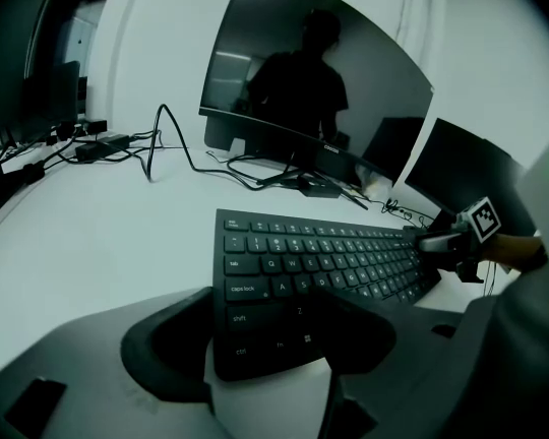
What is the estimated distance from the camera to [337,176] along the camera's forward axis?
1.731ft

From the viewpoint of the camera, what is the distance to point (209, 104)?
9.34 inches

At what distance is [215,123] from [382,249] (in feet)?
1.425

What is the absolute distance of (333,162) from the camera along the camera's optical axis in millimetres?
485

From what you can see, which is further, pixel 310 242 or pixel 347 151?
pixel 347 151

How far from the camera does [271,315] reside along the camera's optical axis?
0.315 feet

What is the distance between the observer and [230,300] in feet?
0.311

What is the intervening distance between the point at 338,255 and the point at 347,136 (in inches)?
13.16

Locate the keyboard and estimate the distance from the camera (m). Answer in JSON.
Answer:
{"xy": [328, 252], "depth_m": 0.138}

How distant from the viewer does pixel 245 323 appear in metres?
0.088

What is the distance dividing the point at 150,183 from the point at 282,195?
232 millimetres

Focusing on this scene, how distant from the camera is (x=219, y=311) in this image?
0.089 meters

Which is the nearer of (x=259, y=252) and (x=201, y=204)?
(x=259, y=252)

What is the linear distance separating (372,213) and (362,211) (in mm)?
51

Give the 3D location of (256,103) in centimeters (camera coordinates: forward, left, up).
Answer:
(25.8, 3.1, 23.2)

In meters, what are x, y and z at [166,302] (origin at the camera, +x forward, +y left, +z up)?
(0.098, 0.086, -0.068)

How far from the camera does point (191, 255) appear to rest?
12.7 centimetres

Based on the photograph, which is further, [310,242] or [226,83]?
[226,83]
